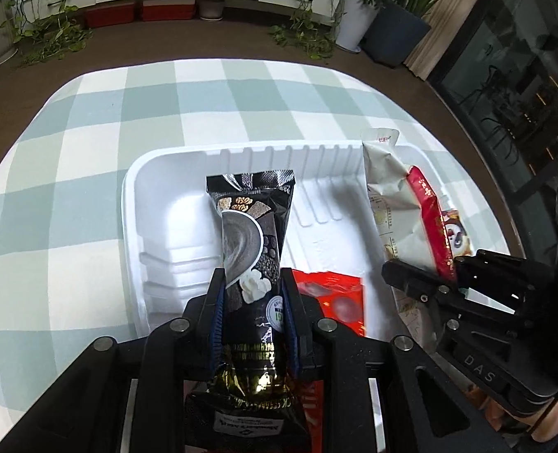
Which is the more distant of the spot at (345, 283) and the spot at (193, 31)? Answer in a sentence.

Given the spot at (345, 283) and the spot at (193, 31), the farther one from the lens is the spot at (193, 31).

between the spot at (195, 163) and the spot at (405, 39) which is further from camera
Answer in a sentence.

Of the spot at (195, 163) and the spot at (405, 39), the one sitting further away is the spot at (405, 39).

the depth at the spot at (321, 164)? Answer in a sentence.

The distance between the lens and the spot at (321, 164) is 19.1 cm.

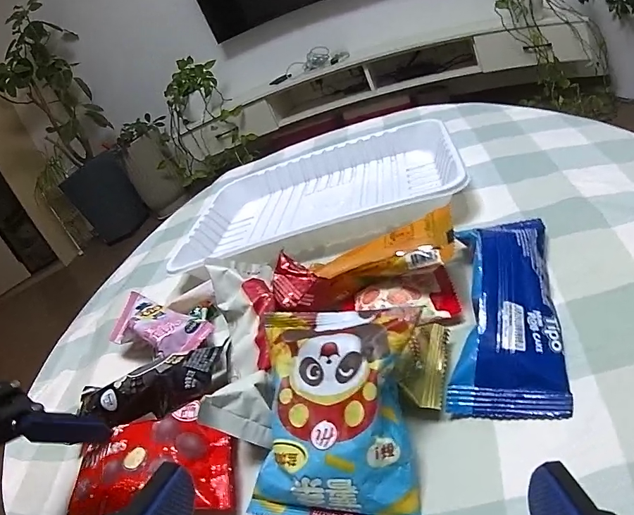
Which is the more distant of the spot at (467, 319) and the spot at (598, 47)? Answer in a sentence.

Given the spot at (467, 319) and the spot at (598, 47), the farther one from the lens is the spot at (598, 47).

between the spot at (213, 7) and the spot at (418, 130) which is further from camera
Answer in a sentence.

Of the spot at (213, 7) and the spot at (418, 130), the one sitting further away is the spot at (213, 7).

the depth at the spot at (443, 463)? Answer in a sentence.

The distance between the lens and the spot at (443, 463) is 16.1 cm.

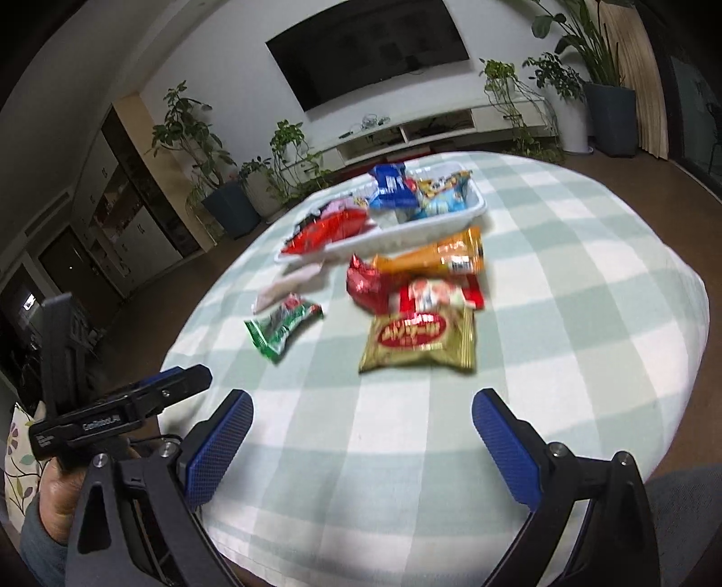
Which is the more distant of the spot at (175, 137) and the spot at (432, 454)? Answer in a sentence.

Given the spot at (175, 137) and the spot at (432, 454), the farther one from the lens is the spot at (175, 137).

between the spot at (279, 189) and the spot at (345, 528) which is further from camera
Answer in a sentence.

Of the spot at (279, 189) and the spot at (345, 528), the one sitting further away is the spot at (279, 189).

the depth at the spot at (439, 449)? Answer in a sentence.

The distance between the lens and the spot at (439, 449) is 14.2 cm.

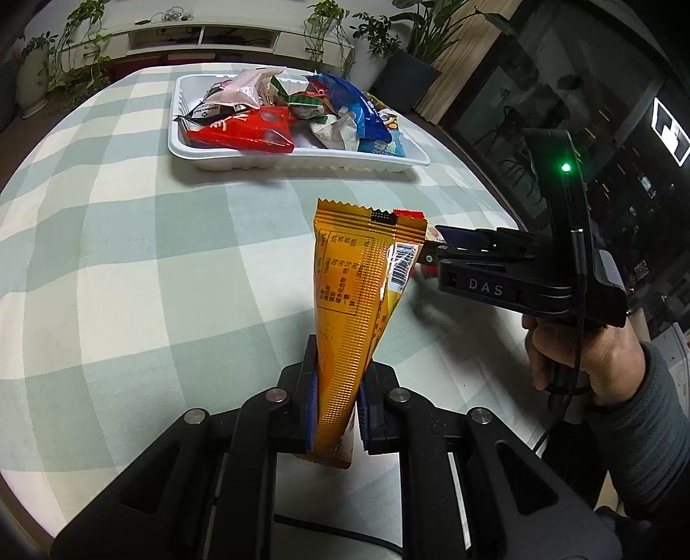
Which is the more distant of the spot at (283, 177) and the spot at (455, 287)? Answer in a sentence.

Given the spot at (283, 177) and the spot at (455, 287), the farther one from the lens is the spot at (283, 177).

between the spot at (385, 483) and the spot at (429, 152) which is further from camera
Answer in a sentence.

Of the spot at (385, 483) and the spot at (429, 152), the one sitting further away is the spot at (429, 152).

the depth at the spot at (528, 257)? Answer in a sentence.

The distance between the lens and the spot at (528, 257) is 11.8 cm.

